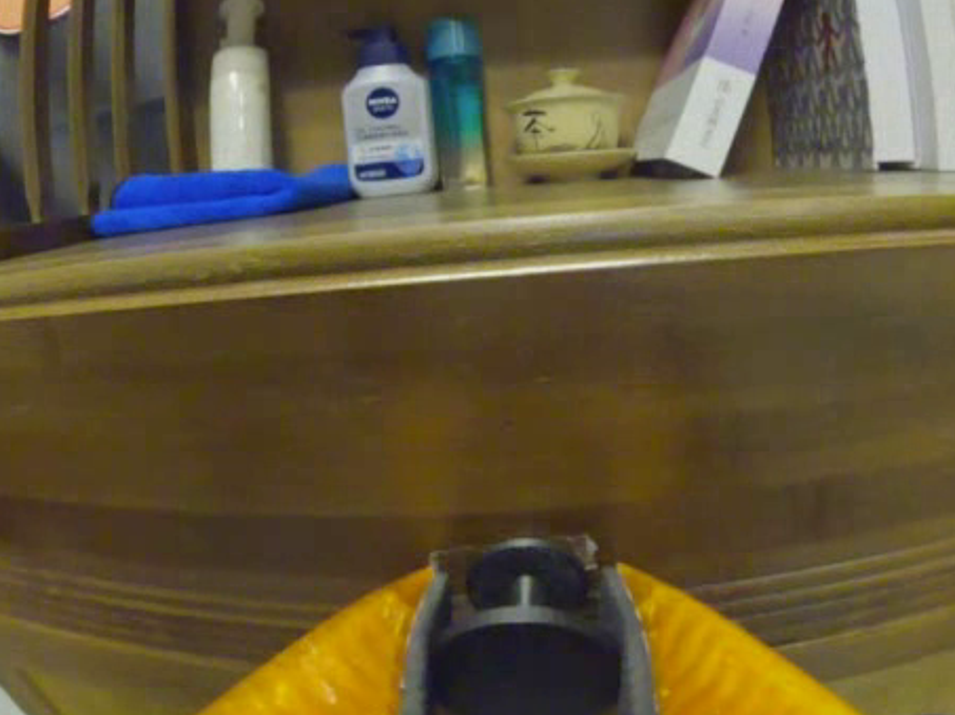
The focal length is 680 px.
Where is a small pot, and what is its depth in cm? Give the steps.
Position in the image: (568, 117)
Endpoints: (513, 114), (618, 105)
Size in pixels = √((618 - 513)² + (114 - 105)²) = 105 px
Actual size ≈ 6.8 cm
Distance = focal length · actual size / size in pixels = 680 · 6.8 / 105 = 44.0 cm
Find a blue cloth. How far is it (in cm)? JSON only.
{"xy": [165, 201], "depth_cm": 35.6}
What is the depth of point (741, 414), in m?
0.155
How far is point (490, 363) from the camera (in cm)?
15.4
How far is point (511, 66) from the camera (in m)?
0.477
